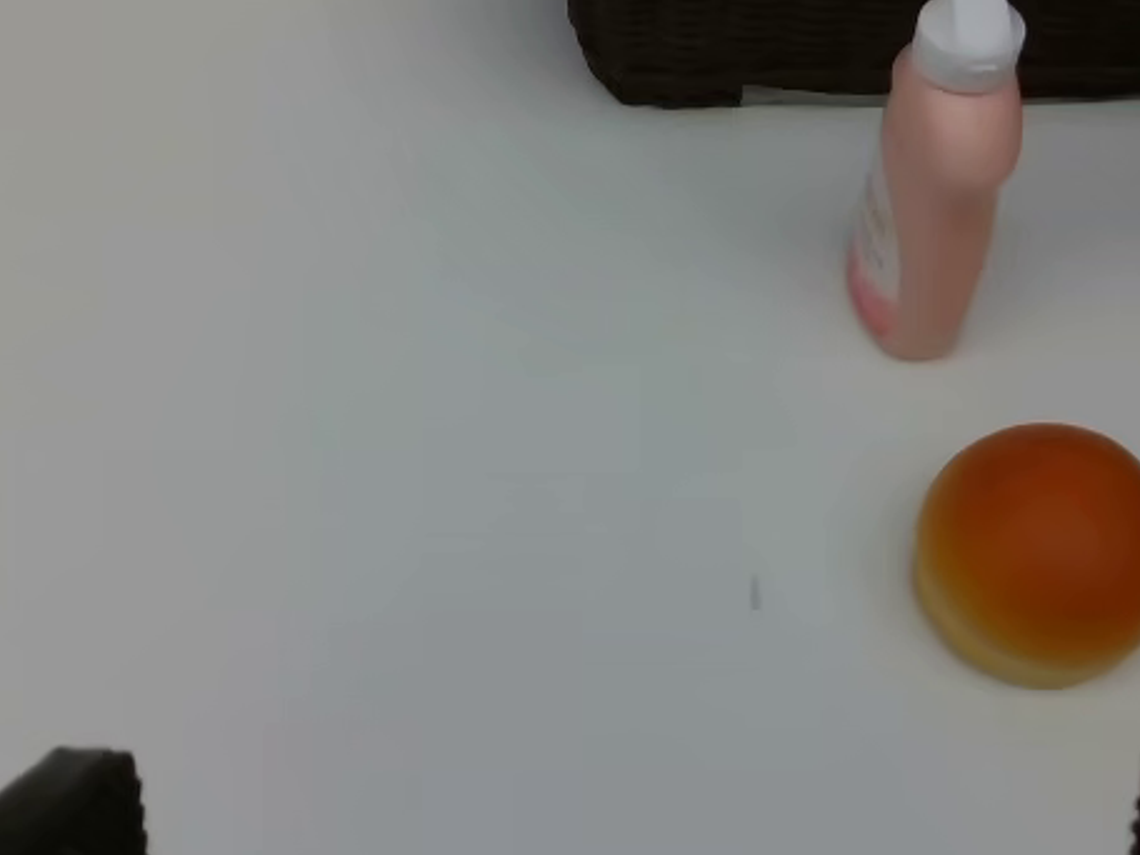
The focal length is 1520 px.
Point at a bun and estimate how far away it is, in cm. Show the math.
Position in the image: (1046, 556)
Edges: (963, 453), (1126, 656)
Size in the image = √((1126 - 963)² + (656 - 453)²) = 260 px
True size ≈ 6.6 cm
Distance = focal length · true size / size in the image = 1520 · 6.6 / 260 = 38.6 cm
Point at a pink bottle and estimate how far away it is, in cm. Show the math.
Position in the image: (933, 186)
Edges: (877, 145), (1005, 178)
Size in the image = √((1005 - 877)² + (178 - 145)²) = 132 px
True size ≈ 3.7 cm
Distance = focal length · true size / size in the image = 1520 · 3.7 / 132 = 42.6 cm
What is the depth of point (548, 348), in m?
0.481
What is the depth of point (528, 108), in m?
0.542
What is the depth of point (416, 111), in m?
0.541
